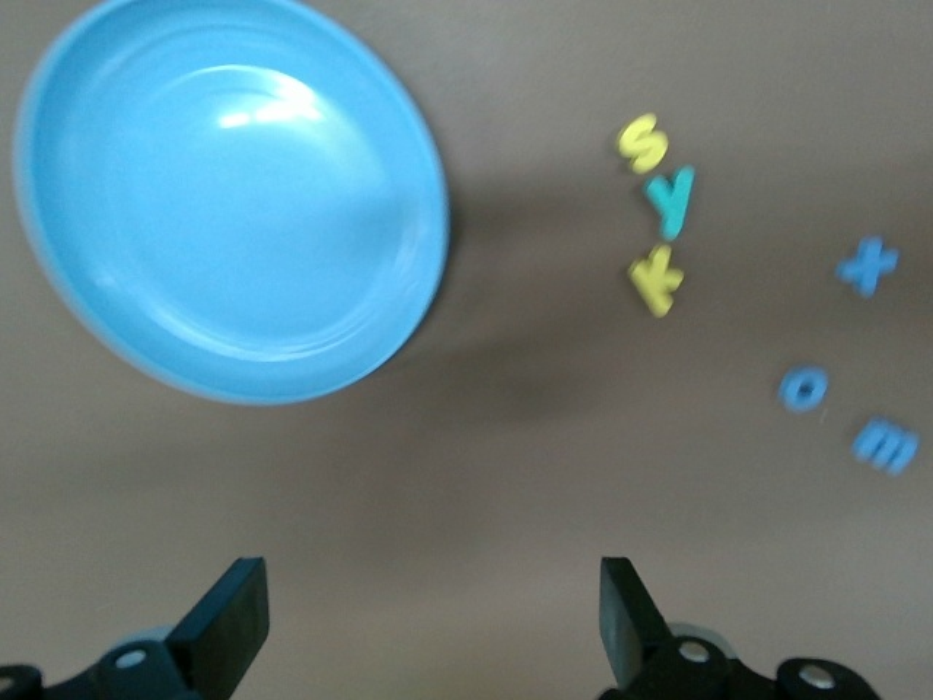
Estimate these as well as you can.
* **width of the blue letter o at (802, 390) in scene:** 2.9 cm.
